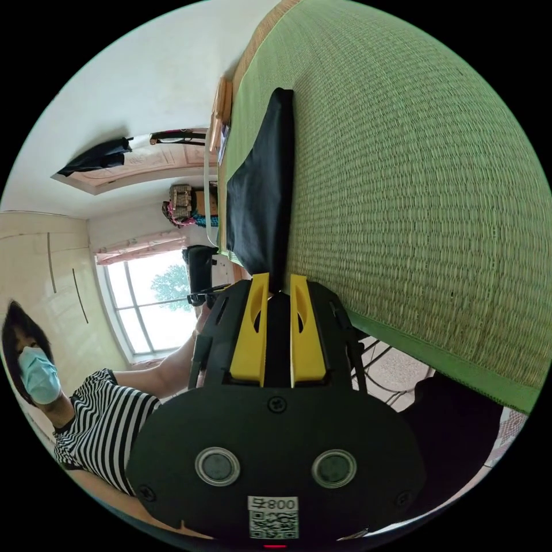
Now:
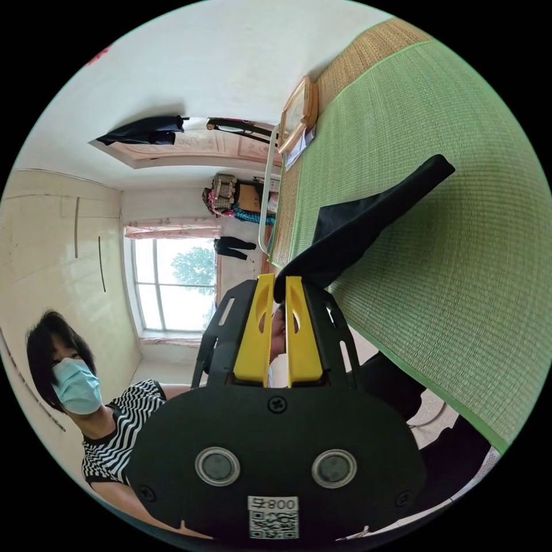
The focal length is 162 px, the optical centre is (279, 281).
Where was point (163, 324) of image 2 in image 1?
[150, 346]
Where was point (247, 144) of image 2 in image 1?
[192, 150]
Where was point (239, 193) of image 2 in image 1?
[196, 200]
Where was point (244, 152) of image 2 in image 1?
[191, 159]
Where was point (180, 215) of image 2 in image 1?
[145, 233]
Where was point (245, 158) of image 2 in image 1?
[194, 165]
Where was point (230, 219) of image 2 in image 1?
[192, 227]
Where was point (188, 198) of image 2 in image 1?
[150, 214]
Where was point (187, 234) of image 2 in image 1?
[155, 251]
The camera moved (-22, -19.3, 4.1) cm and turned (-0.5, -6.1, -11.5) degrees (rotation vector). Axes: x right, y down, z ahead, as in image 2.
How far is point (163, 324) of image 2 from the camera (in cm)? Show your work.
Same point in image 1: (150, 346)
Lens distortion: too large to triangulate
Depth by eye ~ 445.3 cm
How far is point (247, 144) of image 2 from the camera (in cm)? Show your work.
Same point in image 1: (192, 150)
Lens distortion: too large to triangulate
Depth by eye ~ 167.7 cm
